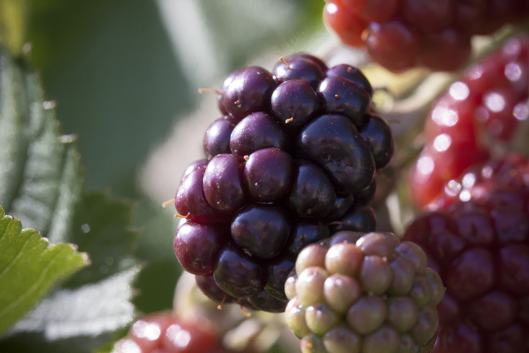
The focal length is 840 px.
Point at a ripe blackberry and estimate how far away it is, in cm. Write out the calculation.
Location: (278, 177)
Endpoints: (206, 293), (348, 66)
Apparent span = √((348 - 206)² + (293 - 66)²) = 268 px
Physical span ≈ 2.2 cm
Depth = focal length · physical span / apparent span = 840 · 2.2 / 268 = 6.9 cm
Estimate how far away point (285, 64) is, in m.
0.076
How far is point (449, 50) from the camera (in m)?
0.089
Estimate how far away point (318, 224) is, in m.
0.069
